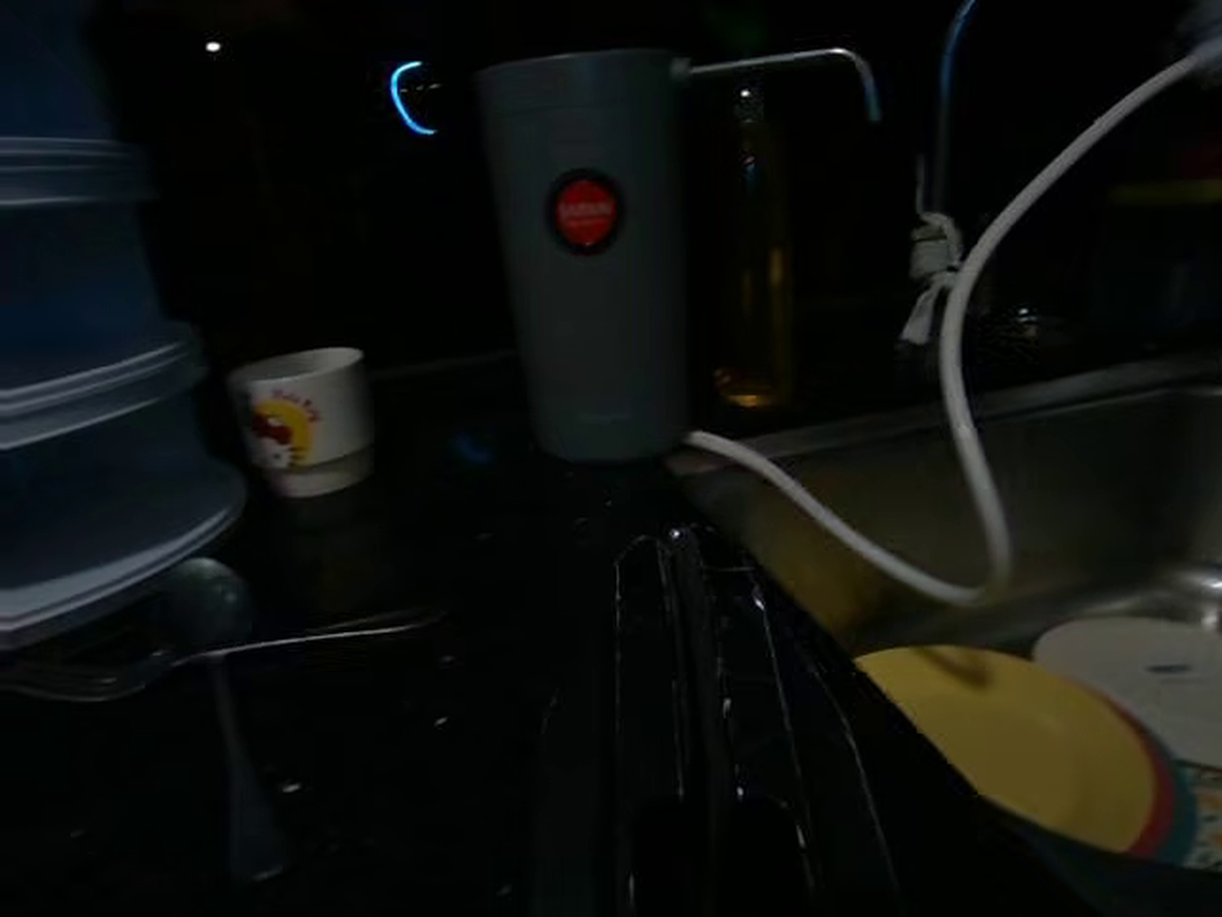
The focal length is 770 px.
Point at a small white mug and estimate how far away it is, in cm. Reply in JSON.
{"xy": [302, 402], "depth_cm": 46.2}
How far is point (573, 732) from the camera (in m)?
0.070
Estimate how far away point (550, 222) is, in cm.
44.3
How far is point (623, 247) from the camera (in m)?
0.448
